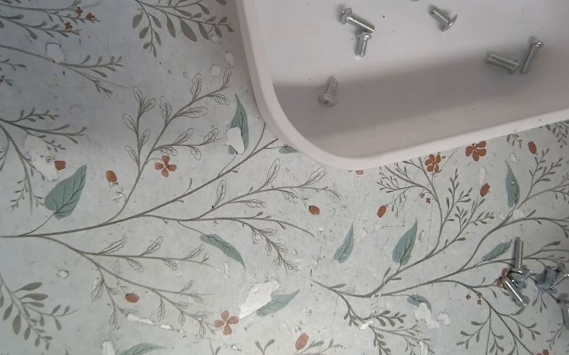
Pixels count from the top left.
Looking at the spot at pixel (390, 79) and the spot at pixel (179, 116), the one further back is the spot at pixel (390, 79).
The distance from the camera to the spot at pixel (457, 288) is 27 centimeters.
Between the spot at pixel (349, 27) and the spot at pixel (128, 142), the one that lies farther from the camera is the spot at pixel (349, 27).
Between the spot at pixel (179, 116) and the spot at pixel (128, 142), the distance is 3 centimeters.
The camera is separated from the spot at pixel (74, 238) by 20 centimeters.
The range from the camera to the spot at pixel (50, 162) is 19 centimeters.
